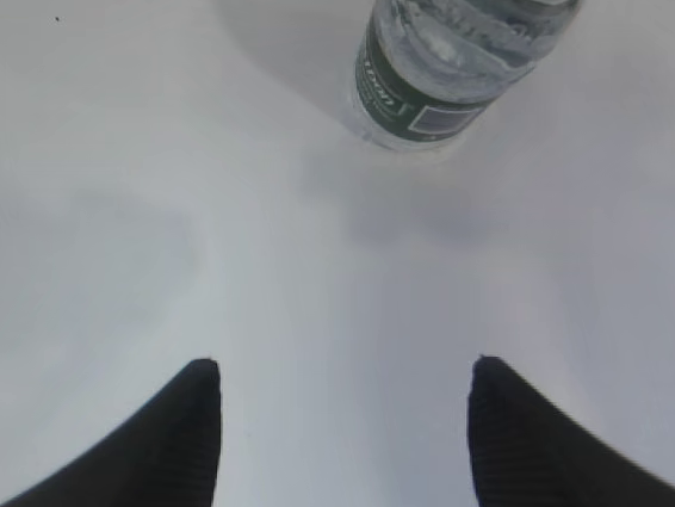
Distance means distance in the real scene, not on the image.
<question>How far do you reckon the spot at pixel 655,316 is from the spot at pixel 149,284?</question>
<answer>Estimated: 23.6 cm.</answer>
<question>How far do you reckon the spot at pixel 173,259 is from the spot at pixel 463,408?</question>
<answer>Estimated: 14.8 cm.</answer>
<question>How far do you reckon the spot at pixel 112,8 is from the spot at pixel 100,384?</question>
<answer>Estimated: 16.9 cm.</answer>
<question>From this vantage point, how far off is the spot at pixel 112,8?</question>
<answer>About 26.8 cm from the camera.</answer>
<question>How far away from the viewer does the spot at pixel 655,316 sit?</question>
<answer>Looks like 28.2 cm.</answer>
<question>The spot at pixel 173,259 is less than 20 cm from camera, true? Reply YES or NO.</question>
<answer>NO</answer>
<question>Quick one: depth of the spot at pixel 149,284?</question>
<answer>26.1 cm, roughly.</answer>
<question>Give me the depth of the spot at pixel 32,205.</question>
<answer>I'd say 26.0 cm.</answer>
